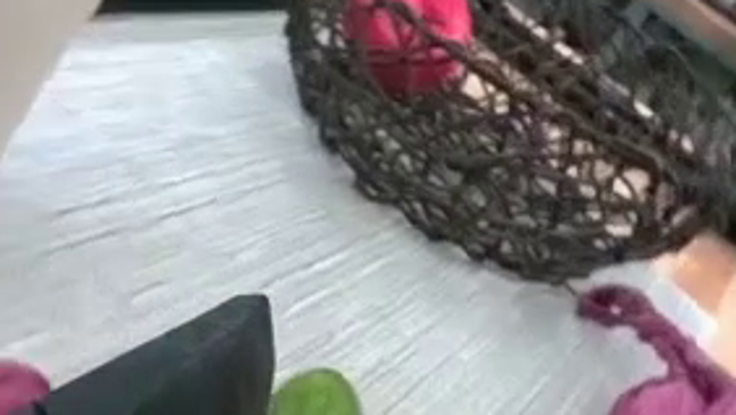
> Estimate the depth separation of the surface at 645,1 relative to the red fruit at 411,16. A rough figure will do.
1574 mm
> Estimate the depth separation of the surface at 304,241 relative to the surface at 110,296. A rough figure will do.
81 mm
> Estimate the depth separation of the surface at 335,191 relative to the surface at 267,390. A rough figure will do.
331 mm
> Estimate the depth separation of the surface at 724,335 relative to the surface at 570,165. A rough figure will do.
157 mm
